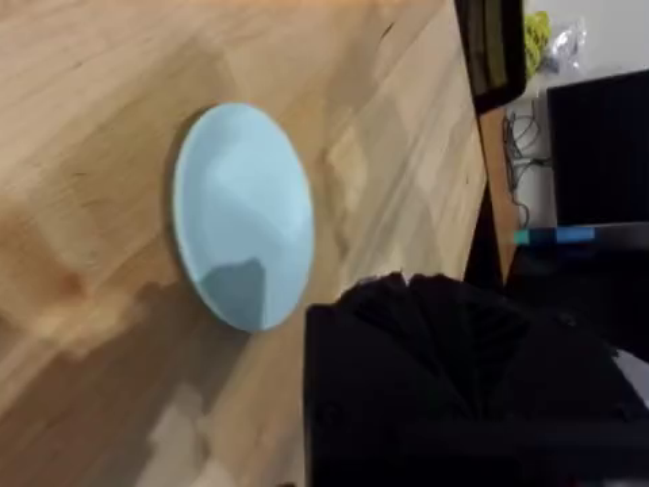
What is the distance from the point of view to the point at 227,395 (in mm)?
230

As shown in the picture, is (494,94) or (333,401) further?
(494,94)

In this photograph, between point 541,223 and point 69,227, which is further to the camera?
point 541,223

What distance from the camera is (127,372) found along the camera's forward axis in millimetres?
181

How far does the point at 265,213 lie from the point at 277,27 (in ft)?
0.395

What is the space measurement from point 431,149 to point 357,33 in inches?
8.19

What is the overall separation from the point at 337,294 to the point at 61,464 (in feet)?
0.700

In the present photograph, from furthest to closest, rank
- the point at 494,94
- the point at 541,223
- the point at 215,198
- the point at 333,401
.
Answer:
1. the point at 541,223
2. the point at 494,94
3. the point at 215,198
4. the point at 333,401

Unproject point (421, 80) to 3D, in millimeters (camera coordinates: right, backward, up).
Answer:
(109, -567, 184)

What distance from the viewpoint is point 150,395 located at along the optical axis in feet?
0.622

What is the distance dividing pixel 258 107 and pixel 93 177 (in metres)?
0.122

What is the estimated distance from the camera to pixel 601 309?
1.863 metres

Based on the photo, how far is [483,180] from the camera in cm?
85.5

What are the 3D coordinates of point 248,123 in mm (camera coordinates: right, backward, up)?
(-39, -252, 61)

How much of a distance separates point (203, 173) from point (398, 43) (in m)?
0.358

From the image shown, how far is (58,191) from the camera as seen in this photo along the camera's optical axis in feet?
0.533

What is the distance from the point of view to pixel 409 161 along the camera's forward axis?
0.509 metres

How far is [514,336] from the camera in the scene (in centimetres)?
16.0

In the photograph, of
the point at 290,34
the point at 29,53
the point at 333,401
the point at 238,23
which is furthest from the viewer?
the point at 290,34

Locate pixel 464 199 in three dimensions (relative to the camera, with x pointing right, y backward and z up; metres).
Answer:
(0.199, -0.719, 0.063)

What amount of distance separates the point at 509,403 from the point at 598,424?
0.025 m

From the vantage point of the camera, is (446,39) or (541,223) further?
(541,223)

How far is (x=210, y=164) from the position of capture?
8.87 inches
